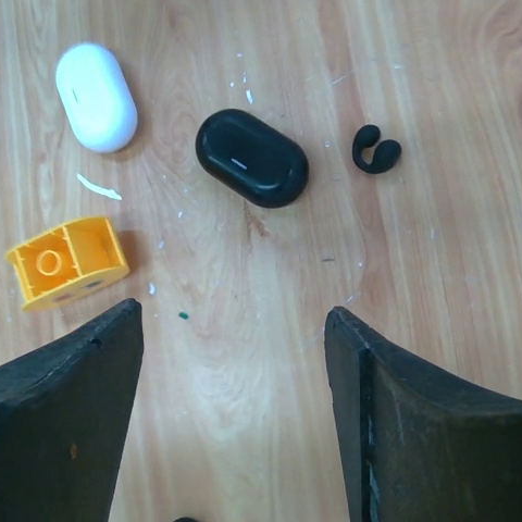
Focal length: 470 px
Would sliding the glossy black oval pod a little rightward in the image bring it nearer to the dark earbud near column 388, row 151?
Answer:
Yes
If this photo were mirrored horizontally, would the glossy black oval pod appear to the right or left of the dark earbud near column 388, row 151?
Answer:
Right
